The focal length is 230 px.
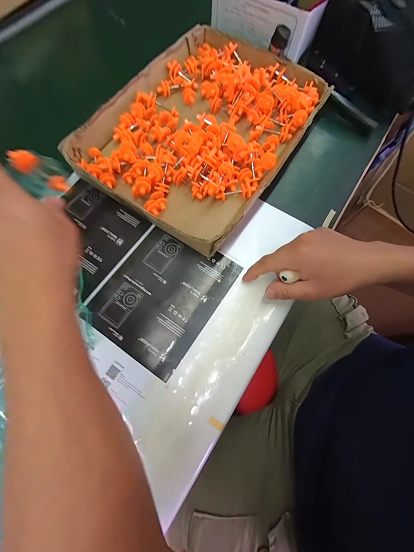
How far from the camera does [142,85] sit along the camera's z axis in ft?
1.283

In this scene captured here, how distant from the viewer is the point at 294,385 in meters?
0.399

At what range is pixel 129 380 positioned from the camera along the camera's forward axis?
27.8cm

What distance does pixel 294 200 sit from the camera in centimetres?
36.1

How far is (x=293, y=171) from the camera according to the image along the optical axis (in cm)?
37.9

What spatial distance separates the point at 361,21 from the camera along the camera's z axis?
383 mm

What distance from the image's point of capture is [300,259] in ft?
0.851

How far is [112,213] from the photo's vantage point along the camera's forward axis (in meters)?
0.351

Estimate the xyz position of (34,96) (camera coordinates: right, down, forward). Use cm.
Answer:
(-59.4, -62.0, 78.6)

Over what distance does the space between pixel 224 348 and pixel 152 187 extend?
0.824 ft

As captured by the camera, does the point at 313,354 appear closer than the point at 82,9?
Yes

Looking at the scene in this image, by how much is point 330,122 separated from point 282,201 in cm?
20.9

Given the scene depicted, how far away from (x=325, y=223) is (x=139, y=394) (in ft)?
1.172

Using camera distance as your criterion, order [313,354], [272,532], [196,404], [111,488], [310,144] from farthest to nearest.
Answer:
[313,354] > [310,144] > [272,532] > [196,404] > [111,488]

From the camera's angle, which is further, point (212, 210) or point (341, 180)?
point (341, 180)

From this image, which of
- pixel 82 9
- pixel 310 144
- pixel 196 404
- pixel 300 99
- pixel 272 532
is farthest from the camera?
pixel 82 9

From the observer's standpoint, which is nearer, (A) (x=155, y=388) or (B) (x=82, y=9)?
(A) (x=155, y=388)

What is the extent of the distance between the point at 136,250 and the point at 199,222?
0.330 feet

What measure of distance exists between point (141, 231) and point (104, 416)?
0.244 meters

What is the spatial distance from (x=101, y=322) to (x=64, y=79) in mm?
932

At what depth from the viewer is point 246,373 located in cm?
28.4

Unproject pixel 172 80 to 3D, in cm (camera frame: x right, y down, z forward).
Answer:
(-6.3, -35.3, 41.2)

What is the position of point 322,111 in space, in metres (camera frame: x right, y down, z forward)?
(0.213, -0.303, 0.420)
